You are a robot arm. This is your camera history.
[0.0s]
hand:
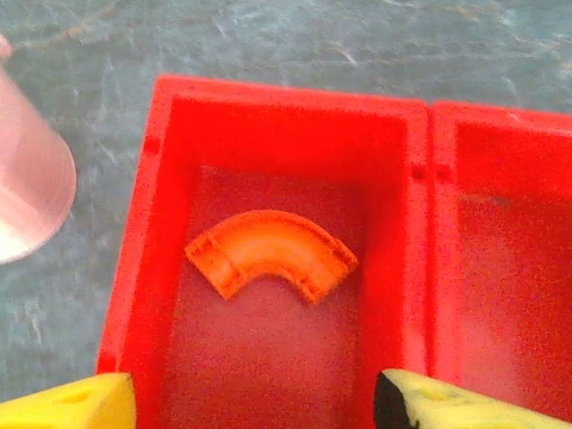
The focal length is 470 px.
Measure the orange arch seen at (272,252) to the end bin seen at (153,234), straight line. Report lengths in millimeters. 74 mm
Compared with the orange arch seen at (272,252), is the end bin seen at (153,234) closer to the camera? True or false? true
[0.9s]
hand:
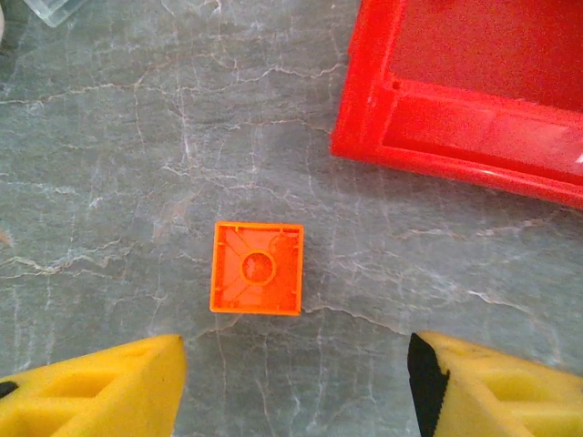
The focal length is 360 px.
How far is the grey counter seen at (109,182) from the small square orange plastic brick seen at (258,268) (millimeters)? 72 mm
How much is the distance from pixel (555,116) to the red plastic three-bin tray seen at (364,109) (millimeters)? 53 mm
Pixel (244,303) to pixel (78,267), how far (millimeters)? 70 mm
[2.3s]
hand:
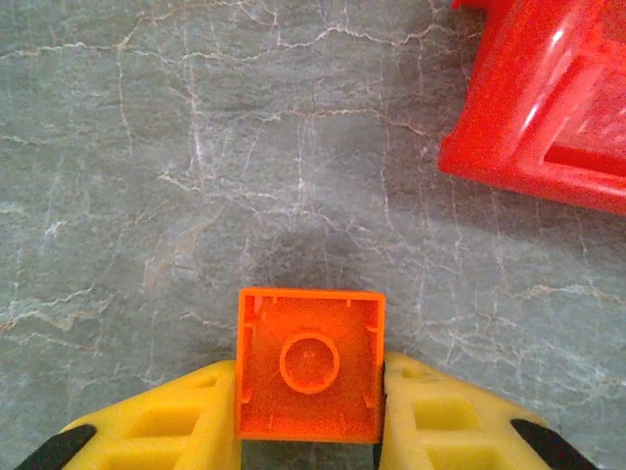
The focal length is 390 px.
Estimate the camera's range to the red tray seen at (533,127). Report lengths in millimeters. 63 mm
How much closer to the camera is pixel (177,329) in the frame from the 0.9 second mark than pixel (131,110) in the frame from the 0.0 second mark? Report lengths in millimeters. 147 mm
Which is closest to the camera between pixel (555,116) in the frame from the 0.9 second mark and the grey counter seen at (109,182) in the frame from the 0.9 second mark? pixel (555,116) in the frame from the 0.9 second mark
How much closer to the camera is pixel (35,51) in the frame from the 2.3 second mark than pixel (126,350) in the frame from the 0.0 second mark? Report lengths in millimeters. 72 mm
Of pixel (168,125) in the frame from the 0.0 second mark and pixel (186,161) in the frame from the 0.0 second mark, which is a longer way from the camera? pixel (186,161) in the frame from the 0.0 second mark
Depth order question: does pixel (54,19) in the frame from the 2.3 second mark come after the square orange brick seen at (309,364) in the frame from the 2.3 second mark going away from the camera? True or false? true
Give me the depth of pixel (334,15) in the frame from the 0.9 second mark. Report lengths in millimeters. 154 mm
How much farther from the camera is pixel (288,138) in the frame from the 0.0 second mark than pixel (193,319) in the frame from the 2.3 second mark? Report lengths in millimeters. 131 mm
